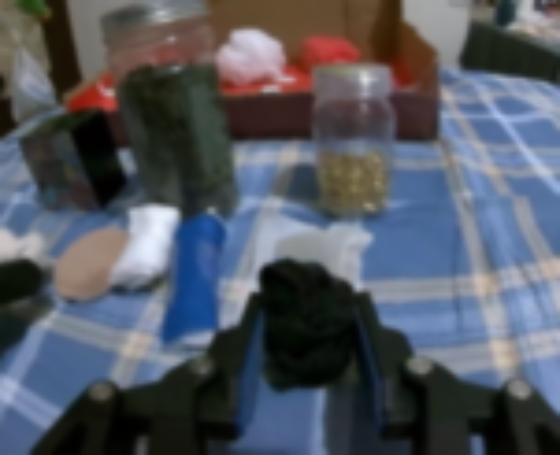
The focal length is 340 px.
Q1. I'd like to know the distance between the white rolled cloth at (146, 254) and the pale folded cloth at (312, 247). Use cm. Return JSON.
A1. {"result_cm": 7.9}

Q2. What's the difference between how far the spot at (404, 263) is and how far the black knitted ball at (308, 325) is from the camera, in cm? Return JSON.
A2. {"result_cm": 5.3}

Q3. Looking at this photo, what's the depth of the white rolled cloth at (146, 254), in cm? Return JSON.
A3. {"result_cm": 15.2}

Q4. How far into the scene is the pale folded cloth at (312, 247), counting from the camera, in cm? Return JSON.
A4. {"result_cm": 16.1}

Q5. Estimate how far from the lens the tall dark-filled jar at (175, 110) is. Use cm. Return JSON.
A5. {"result_cm": 14.8}

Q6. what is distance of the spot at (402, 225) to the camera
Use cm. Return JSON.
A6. {"result_cm": 17.1}

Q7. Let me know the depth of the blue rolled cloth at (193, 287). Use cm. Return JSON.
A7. {"result_cm": 14.0}

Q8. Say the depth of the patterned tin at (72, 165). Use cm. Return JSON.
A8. {"result_cm": 20.0}

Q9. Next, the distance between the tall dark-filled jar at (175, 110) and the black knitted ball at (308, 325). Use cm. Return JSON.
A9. {"result_cm": 11.3}

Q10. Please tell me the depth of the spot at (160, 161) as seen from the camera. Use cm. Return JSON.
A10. {"result_cm": 16.3}

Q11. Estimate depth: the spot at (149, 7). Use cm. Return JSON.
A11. {"result_cm": 11.5}

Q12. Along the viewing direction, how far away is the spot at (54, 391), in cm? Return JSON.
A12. {"result_cm": 11.4}

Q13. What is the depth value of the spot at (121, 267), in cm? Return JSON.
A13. {"result_cm": 14.9}

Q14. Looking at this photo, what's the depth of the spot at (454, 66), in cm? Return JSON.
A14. {"result_cm": 114.2}

